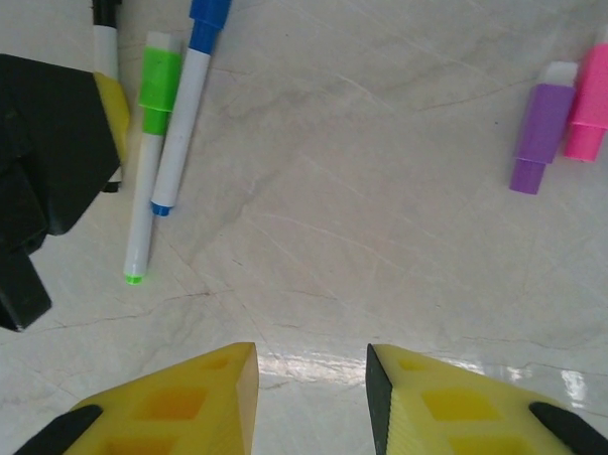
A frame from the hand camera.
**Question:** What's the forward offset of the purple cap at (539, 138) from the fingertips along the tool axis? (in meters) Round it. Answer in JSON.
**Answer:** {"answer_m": 0.06}

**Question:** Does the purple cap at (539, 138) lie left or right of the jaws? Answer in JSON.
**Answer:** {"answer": "right"}

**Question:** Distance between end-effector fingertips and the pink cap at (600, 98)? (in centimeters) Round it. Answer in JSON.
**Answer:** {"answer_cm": 12}

